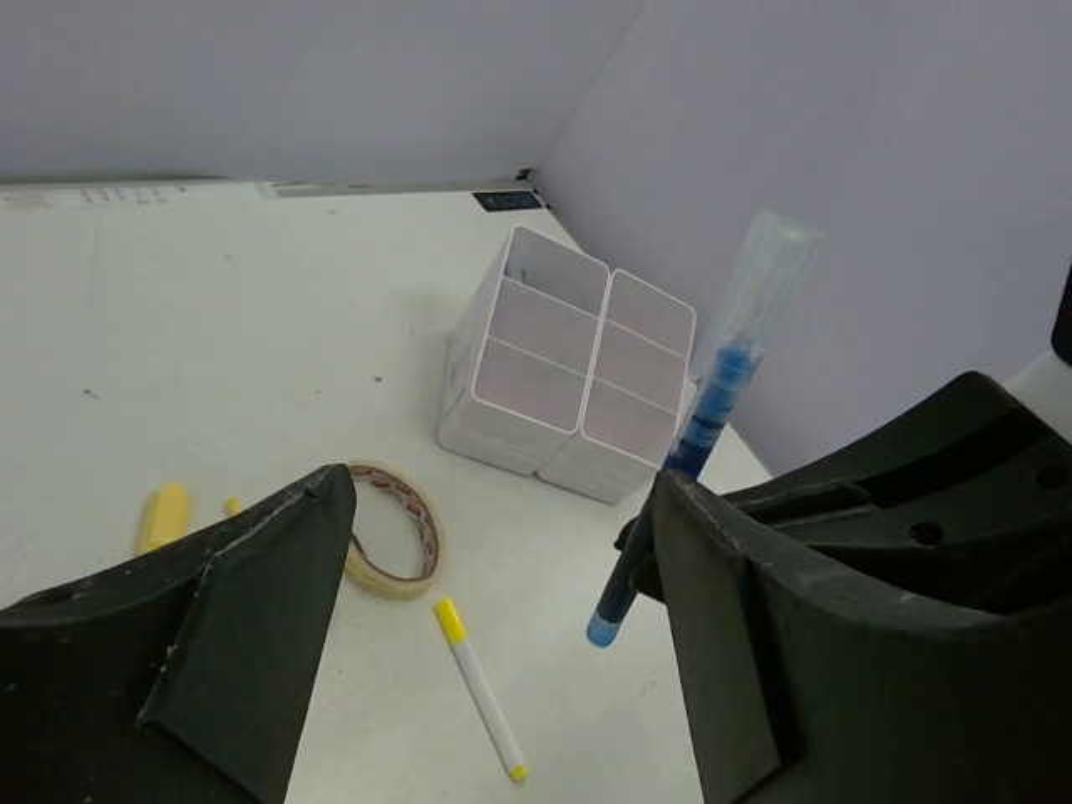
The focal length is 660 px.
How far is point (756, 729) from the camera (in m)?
0.08
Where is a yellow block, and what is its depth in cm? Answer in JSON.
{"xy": [164, 526], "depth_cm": 38.2}
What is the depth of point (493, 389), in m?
0.54
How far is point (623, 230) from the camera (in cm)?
86.8
